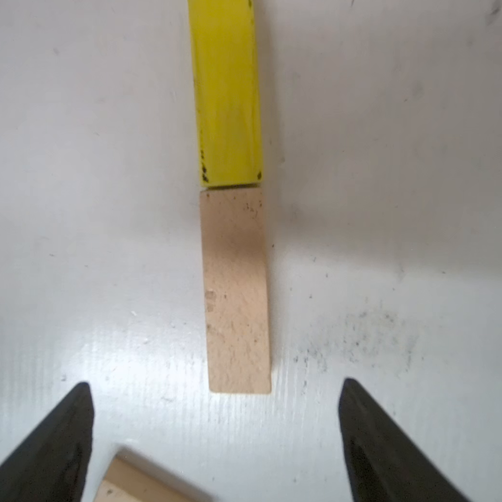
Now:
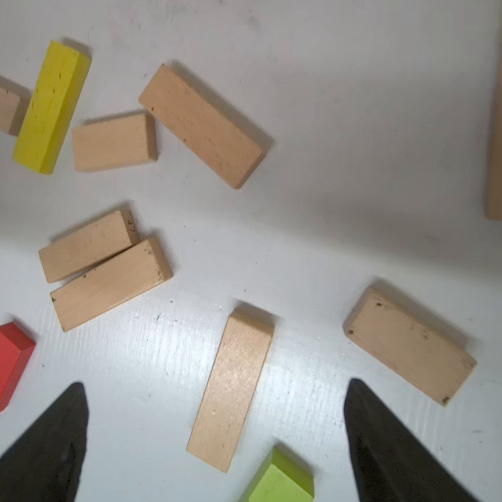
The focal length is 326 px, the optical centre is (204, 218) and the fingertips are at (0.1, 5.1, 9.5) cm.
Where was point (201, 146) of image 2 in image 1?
out of view
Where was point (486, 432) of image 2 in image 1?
out of view
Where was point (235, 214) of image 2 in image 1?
out of view
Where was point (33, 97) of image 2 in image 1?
out of view
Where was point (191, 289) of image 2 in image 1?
out of view
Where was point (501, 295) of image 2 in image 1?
[236, 453]
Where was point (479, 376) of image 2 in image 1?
out of view
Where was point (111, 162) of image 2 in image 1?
out of view
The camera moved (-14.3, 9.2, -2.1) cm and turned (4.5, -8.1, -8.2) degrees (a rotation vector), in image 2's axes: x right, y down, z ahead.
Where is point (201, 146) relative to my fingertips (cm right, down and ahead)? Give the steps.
Same point in image 1: out of view, so can't triangulate
Estimated depth ≈ 21.4 cm
Right of the camera ≈ -0.2 cm
Down from the camera ≈ -4.4 cm
Offset = (right, down, depth) − fingertips = (-0.2, -4.4, 21.4) − (0.1, 5.1, 9.5) = (-0.3, -9.5, 11.9) cm
Between the fingers? no
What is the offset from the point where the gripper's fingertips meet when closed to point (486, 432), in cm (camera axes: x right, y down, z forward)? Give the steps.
Same point in image 1: out of view, so can't triangulate
Estimated depth ≈ 18.2 cm
Right of the camera ≈ 15.8 cm
Down from the camera ≈ 11.2 cm
Offset = (right, down, depth) − fingertips = (15.8, 11.2, 18.2) − (0.1, 5.1, 9.5) = (15.7, 6.1, 8.7) cm
Between the fingers? no
